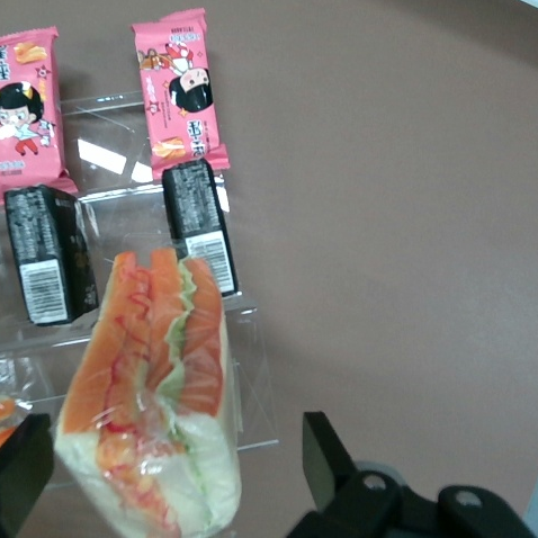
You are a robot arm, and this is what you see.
Prompt: Point to any pink snack packs, then give the depth in inches. If something is missing from the image, reply "unknown".
Response: [21, 105], 12 in

Prompt: Point to any black cartons. If something is missing from the image, reply "unknown".
Response: [48, 269]

Prompt: Where in the image can you see a sandwich? If something is missing from the image, reply "unknown".
Response: [160, 392]

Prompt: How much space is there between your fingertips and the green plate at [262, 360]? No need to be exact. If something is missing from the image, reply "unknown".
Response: unknown

